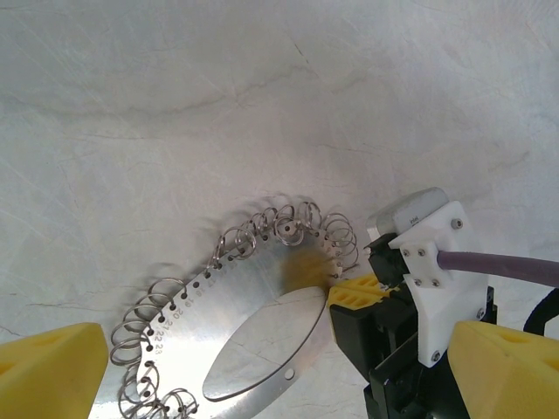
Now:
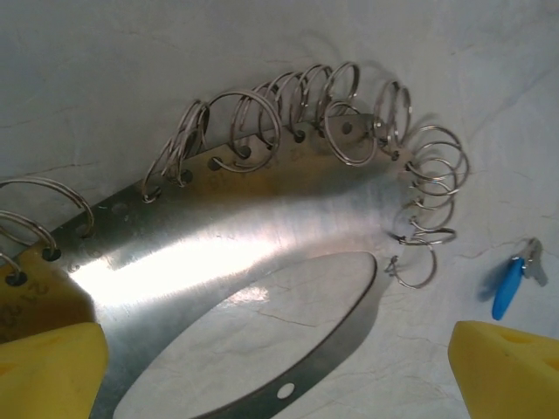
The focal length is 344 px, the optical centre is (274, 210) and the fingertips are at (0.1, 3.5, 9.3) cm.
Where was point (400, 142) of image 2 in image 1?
[318, 227]
